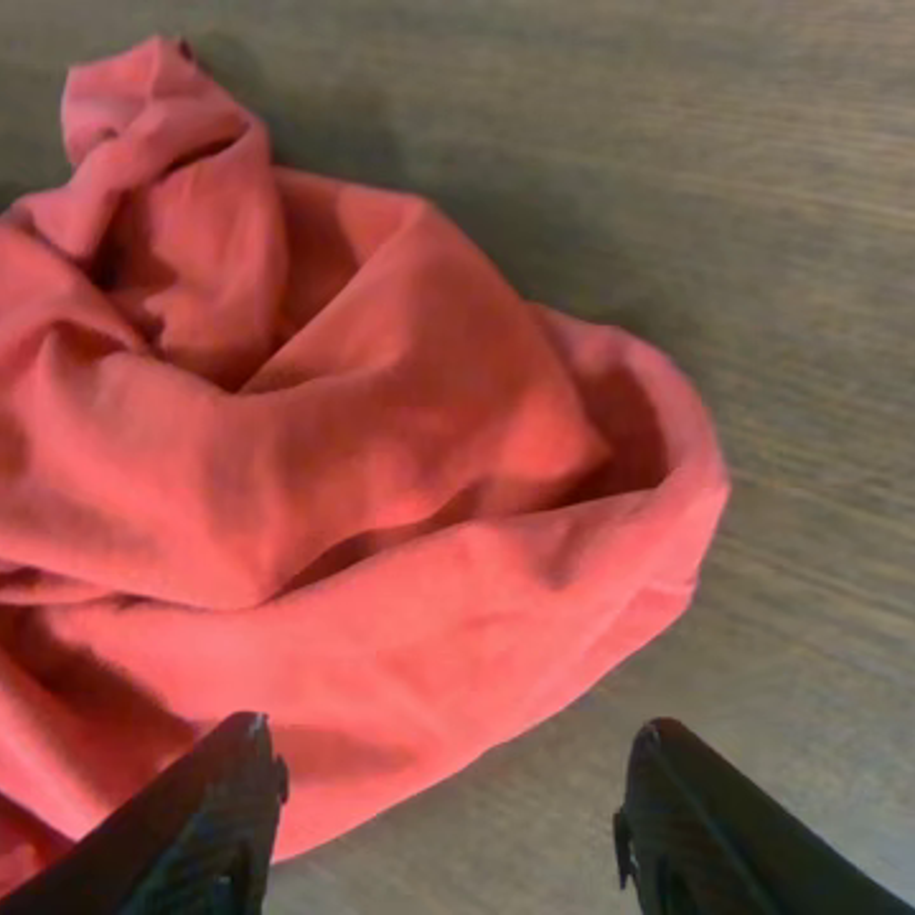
Input: Give the straight-line distance between the red cloth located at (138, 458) and the tool tip. In inches, please. Answer in JSON.
Output: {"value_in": 5.5}
